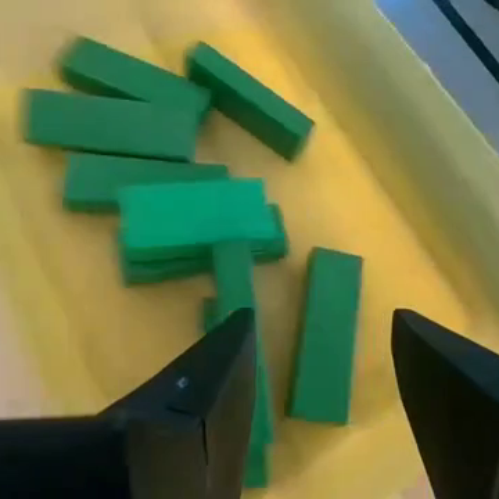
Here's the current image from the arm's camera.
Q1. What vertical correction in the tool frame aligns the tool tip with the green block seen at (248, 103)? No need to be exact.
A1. up 0.05 metres

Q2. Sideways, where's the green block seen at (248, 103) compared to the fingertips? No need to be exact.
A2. left 0.03 metres

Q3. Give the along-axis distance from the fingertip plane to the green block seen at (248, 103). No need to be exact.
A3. 0.14 metres

